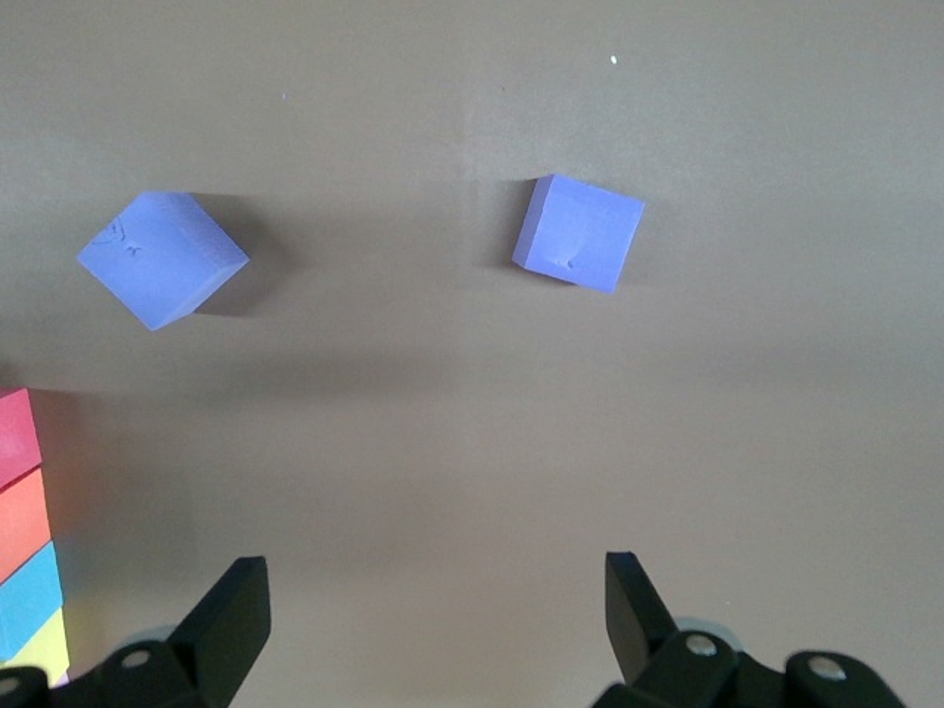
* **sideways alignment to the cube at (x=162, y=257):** 173 mm left
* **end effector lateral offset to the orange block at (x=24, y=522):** 318 mm left
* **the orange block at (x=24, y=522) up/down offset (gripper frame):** 91 mm down
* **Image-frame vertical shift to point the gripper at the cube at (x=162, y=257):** up
